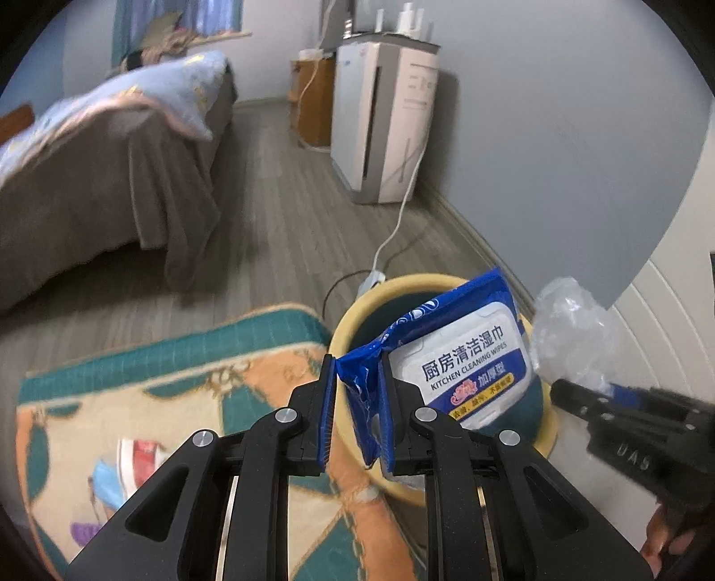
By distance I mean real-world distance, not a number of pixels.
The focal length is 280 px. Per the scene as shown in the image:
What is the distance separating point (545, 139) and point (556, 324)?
57.3 centimetres

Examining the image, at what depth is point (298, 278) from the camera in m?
0.679

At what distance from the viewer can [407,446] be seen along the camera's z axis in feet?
0.218

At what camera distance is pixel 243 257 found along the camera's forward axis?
71.2 cm

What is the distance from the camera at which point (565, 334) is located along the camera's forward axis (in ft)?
0.434

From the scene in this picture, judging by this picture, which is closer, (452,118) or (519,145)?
(519,145)

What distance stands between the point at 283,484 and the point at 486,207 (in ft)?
2.678

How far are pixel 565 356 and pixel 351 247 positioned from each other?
0.686m

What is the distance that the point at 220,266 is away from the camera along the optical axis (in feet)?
2.232

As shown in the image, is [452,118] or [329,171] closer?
[452,118]

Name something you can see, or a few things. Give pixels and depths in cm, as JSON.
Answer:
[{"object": "blue wipes pack", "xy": [465, 358], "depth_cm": 14.0}]

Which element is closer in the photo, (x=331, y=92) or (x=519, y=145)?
(x=519, y=145)

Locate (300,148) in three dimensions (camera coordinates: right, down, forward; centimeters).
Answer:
(-30.8, -79.3, 131.2)

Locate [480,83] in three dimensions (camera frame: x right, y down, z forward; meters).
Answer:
(0.349, -0.605, 0.553)

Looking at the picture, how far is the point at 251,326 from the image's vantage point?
0.286 meters

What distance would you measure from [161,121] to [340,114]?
2.217 ft

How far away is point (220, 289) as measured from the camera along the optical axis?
2.067ft

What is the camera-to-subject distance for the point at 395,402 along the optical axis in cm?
8.3
